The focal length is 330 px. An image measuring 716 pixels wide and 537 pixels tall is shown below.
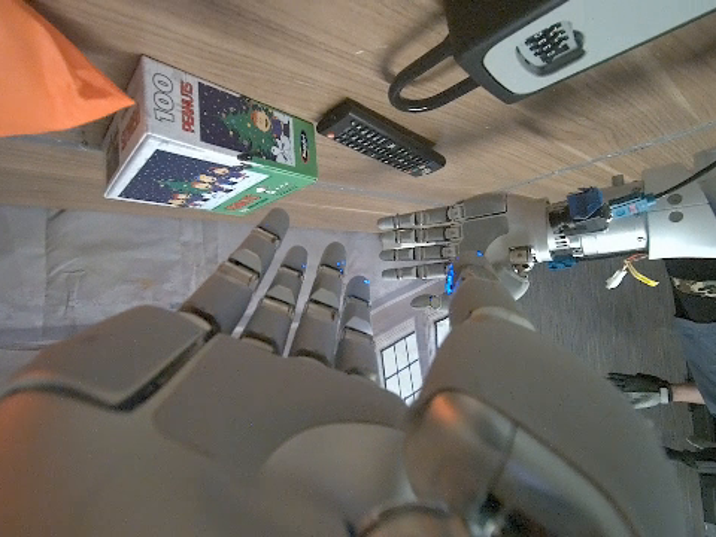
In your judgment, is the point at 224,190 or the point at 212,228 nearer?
the point at 224,190

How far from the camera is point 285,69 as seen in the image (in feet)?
0.83

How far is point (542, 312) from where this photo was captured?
6.566 feet

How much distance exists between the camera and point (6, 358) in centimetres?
44.0

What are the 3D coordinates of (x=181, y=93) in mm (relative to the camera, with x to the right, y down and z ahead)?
(-131, -119, 237)

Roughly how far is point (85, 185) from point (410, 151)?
1.422 ft

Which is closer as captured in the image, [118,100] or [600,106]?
[118,100]

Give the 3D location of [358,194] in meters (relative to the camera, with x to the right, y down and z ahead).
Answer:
(-0.002, -0.118, 0.582)

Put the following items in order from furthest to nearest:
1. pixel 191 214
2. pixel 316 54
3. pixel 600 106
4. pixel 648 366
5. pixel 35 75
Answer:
pixel 648 366
pixel 191 214
pixel 600 106
pixel 316 54
pixel 35 75

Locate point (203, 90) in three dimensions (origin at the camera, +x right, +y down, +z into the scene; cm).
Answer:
(-12.0, -12.7, 25.0)

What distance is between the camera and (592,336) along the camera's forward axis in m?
1.82

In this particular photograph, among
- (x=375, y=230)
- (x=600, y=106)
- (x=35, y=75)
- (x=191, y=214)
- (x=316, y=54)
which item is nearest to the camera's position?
(x=35, y=75)

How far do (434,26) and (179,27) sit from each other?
166 mm

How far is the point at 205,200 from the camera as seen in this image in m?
0.35

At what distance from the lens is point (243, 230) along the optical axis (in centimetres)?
69.5

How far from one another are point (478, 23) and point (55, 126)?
251 mm

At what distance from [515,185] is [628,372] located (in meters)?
1.58

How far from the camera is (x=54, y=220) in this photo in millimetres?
499

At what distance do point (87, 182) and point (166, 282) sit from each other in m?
0.21

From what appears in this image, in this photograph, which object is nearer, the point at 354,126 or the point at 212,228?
the point at 354,126

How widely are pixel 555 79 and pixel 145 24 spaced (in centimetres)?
26.6

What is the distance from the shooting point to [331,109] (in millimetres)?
315

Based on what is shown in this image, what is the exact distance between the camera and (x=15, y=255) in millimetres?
462
